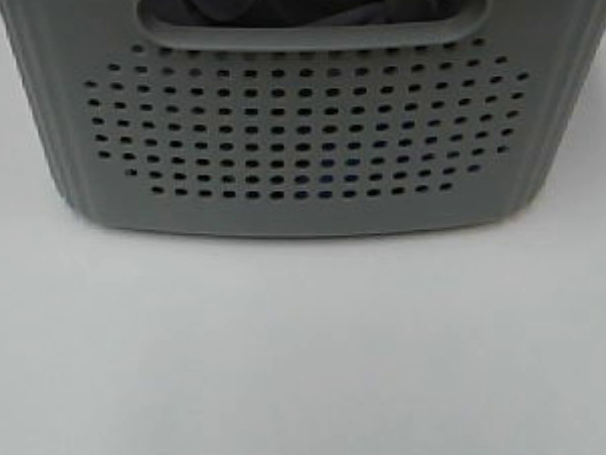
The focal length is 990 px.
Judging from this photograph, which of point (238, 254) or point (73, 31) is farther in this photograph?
point (238, 254)

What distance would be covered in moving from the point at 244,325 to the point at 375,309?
5.7cm

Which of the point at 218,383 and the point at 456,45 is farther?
the point at 218,383

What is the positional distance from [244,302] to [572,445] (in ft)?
0.467

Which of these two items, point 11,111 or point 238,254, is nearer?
point 238,254

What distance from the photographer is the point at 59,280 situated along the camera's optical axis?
434mm

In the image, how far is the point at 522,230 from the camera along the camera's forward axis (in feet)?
1.507

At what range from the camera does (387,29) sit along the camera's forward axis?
34.9cm

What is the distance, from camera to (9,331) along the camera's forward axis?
16.42 inches

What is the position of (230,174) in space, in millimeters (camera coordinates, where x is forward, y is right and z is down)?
(407, -30, -22)

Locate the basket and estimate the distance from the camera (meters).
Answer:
[307, 123], 0.384 meters

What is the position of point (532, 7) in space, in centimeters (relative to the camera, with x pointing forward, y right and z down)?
(35.0, 7.9, -7.6)

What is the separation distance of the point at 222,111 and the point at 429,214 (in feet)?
0.363

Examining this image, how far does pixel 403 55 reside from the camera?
0.358 metres

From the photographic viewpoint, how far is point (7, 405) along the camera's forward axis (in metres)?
0.395

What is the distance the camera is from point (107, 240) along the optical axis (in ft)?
1.474

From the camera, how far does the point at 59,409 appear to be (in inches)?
15.55

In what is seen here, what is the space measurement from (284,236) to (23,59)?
0.142 metres
